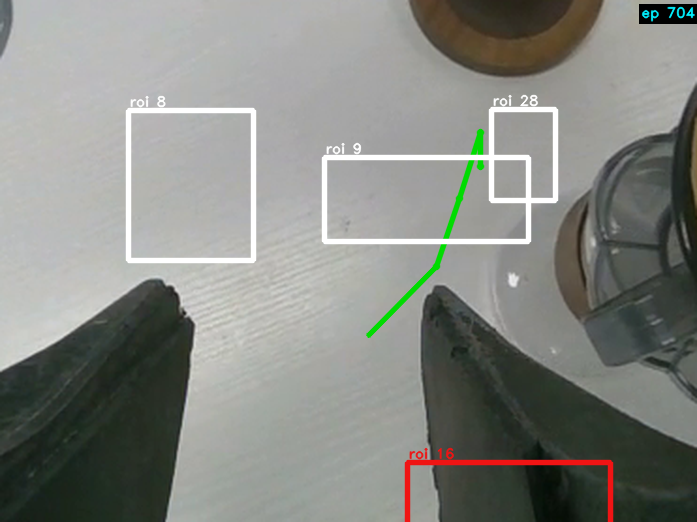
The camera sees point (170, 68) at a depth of 406 mm.
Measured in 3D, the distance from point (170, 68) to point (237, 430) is 182 mm.
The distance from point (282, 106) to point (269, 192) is 45 mm.
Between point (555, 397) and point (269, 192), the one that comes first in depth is point (555, 397).
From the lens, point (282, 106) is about 405 mm away.
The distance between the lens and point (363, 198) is 399 mm.
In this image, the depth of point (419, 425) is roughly 384 mm.
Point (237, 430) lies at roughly 380 mm from the camera.
